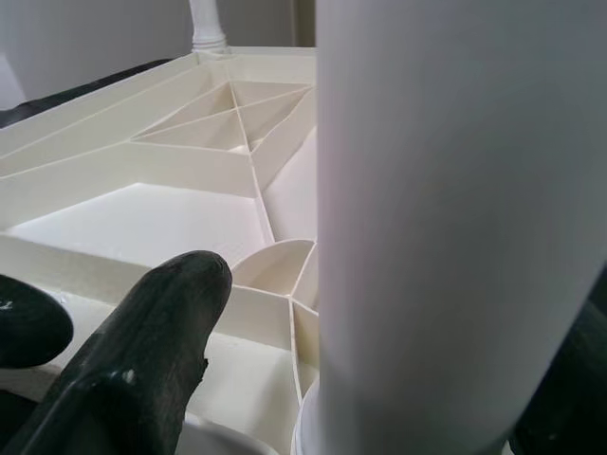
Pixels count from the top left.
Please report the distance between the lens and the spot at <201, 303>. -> The camera is 0.075 m from the spot at <201, 303>.
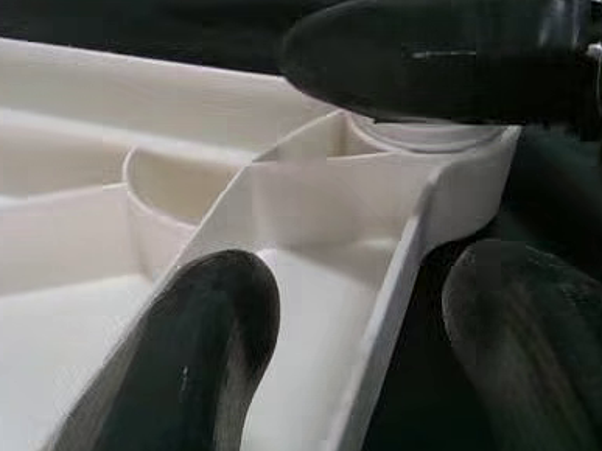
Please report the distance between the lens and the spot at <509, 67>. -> The camera is 0.126 m from the spot at <509, 67>.
